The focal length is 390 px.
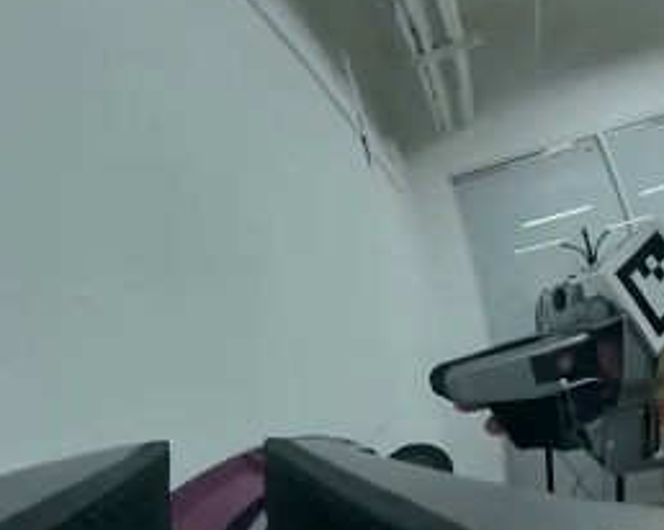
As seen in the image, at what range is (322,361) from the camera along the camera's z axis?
2.469 ft

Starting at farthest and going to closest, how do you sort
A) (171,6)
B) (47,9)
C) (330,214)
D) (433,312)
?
1. (433,312)
2. (330,214)
3. (171,6)
4. (47,9)

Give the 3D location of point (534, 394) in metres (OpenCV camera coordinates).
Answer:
(0.133, 0.082, 0.246)

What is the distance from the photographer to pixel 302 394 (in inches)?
25.25

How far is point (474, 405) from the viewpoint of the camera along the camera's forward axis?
258mm

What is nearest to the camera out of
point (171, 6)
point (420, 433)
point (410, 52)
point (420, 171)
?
point (171, 6)

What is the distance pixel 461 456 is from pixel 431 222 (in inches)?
59.59

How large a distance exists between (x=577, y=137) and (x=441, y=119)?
0.975 metres

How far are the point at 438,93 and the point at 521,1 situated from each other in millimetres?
1343

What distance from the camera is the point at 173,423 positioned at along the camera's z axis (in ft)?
1.188

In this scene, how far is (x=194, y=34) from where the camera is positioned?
0.573 meters

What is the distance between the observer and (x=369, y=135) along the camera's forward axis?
1.825 m

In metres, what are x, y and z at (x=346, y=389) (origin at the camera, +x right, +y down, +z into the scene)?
(0.037, 0.269, 0.837)

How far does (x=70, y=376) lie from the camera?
264 mm

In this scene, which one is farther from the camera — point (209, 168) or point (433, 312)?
point (433, 312)

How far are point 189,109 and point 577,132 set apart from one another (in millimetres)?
2921

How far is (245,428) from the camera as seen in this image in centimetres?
47.6

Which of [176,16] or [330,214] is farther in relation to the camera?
[330,214]

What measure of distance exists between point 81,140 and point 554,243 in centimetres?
283.9

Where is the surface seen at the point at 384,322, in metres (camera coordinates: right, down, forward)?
(0.171, 0.184, 1.267)

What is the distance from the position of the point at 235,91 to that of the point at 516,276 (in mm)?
2406

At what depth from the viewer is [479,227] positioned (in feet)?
8.843

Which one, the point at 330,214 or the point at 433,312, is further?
the point at 433,312
